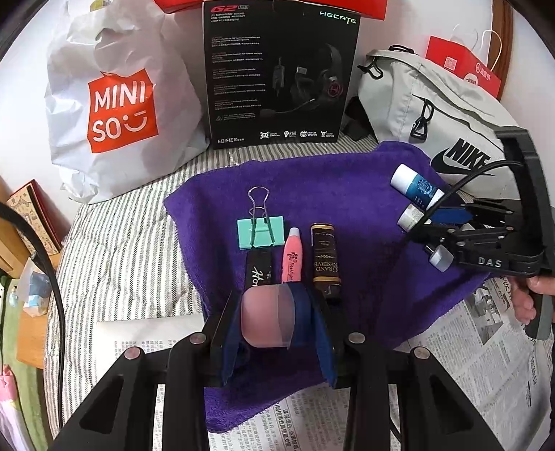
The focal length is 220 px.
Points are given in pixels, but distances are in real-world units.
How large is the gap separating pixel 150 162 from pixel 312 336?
258 millimetres

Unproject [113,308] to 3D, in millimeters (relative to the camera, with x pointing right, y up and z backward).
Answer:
(-153, -74, -155)

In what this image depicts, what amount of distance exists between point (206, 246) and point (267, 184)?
0.335 feet

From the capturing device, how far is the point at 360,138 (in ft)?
1.238

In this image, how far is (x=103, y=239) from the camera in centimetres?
20.6

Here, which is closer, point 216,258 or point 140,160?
point 216,258

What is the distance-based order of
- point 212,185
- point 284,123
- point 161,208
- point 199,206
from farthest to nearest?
point 284,123, point 161,208, point 212,185, point 199,206

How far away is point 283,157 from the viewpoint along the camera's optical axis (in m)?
0.313

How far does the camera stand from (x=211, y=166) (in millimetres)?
294

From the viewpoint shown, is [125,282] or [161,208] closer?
[125,282]

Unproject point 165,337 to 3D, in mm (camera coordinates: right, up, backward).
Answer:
(-89, -88, -143)

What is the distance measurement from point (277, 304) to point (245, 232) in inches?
3.92

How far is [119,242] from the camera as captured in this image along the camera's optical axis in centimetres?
20.5

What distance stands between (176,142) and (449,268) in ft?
1.185

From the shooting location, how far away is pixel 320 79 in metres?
0.266

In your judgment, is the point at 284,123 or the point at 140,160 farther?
the point at 284,123

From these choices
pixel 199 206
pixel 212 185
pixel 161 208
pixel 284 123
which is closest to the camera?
pixel 199 206

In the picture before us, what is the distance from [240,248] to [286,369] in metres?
0.110

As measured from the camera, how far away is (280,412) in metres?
0.114

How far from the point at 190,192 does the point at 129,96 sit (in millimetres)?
124

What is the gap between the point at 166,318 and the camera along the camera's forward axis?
15.5 centimetres

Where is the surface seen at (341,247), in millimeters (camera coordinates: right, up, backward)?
(61, -20, -206)

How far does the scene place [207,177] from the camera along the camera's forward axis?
220 millimetres
